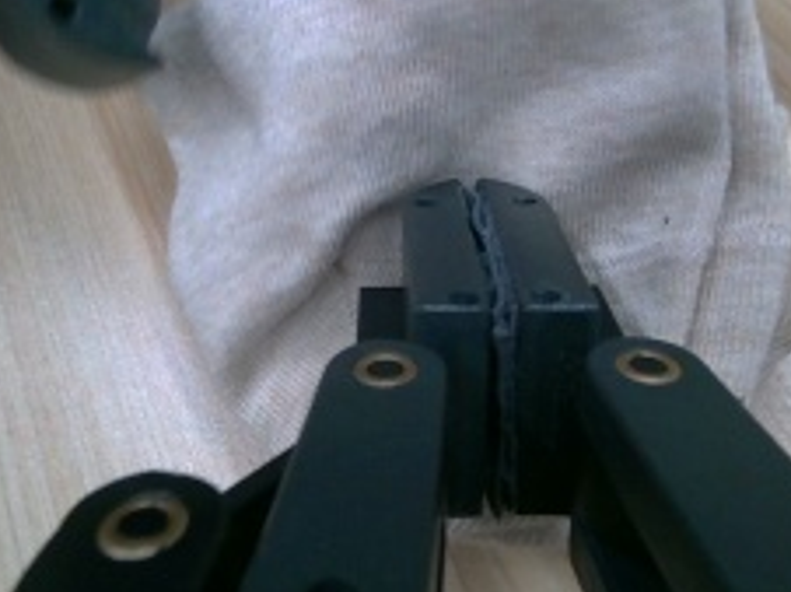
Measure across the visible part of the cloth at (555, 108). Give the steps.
Physical size: about 7.1 cm
Opposite edges: (178, 158), (768, 81)
Size in pixels = sqrt((768 - 178)^2 + (158 - 81)^2) = 595 px
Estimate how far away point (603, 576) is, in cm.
6.1
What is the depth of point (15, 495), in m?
0.12
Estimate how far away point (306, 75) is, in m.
0.09
